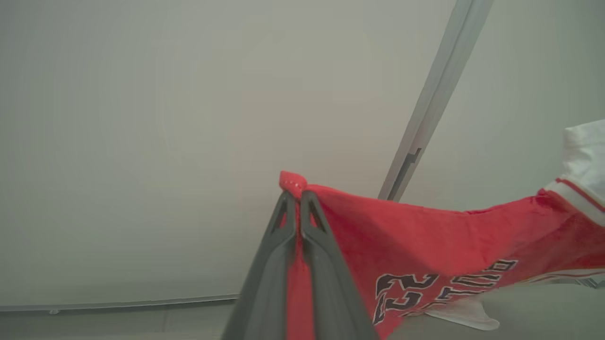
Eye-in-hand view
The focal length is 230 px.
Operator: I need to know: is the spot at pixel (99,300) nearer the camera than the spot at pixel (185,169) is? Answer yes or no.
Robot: No
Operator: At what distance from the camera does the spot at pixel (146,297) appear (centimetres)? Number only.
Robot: 51.3
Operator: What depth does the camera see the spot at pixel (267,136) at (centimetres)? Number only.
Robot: 38.2
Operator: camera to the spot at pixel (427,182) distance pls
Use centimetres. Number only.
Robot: 54.2
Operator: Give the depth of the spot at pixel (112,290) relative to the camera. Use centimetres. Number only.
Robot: 47.6
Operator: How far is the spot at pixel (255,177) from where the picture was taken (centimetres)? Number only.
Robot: 41.8
